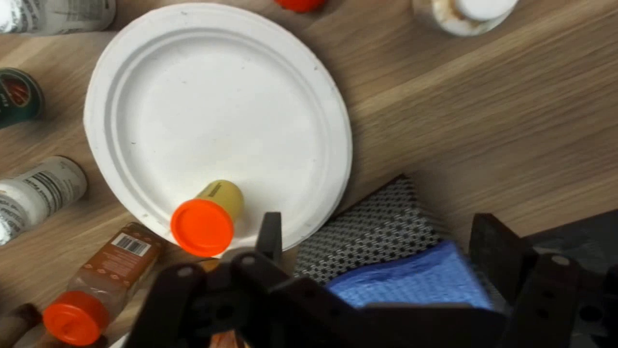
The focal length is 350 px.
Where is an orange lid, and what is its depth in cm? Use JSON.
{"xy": [203, 224], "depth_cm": 27.7}
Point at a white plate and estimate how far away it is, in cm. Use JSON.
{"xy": [215, 105], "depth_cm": 29.1}
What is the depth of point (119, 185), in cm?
31.2
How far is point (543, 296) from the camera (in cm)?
9.1
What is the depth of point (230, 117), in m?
0.294
